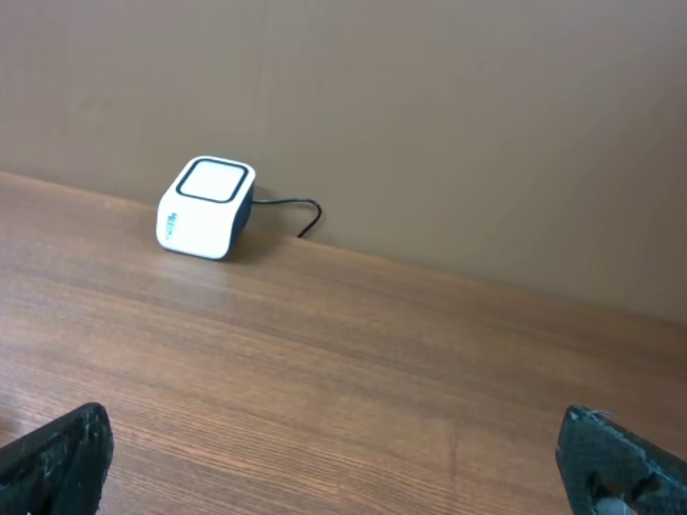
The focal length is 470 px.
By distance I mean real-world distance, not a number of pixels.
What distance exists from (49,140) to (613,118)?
0.757m

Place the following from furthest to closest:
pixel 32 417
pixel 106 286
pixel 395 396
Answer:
pixel 106 286
pixel 395 396
pixel 32 417

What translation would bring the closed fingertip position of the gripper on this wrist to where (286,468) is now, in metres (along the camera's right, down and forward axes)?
(-0.036, 0.105, 0.212)

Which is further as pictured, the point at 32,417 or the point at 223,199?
the point at 223,199

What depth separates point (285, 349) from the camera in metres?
0.420

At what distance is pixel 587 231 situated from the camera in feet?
1.998

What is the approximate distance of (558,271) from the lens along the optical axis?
637 millimetres

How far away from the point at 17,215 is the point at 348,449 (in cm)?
49.9

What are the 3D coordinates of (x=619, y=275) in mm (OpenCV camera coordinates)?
(370, 24, 627)

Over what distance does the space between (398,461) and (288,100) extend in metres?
0.450

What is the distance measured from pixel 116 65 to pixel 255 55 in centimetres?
19.4

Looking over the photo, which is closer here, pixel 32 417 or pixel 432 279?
pixel 32 417

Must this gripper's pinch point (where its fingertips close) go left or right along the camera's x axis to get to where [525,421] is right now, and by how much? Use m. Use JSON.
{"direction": "right", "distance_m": 0.156}

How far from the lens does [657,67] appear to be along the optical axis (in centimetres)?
52.2

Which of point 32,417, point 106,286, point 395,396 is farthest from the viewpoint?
point 106,286

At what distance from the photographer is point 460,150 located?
1.937 feet

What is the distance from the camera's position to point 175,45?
1.922ft

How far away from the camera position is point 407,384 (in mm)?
408

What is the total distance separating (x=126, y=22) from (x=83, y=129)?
165 mm

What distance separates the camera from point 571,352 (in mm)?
509

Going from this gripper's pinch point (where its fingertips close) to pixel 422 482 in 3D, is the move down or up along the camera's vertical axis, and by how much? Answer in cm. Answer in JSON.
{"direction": "down", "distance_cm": 11.9}

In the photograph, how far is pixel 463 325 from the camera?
0.519 m

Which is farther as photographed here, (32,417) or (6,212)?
(6,212)

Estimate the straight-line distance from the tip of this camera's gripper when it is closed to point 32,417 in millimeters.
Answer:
302

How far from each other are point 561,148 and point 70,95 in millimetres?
656

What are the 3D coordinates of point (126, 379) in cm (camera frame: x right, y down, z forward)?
(-16.6, 9.4, 35.1)

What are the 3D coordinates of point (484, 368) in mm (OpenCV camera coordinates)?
(137, 108, 453)
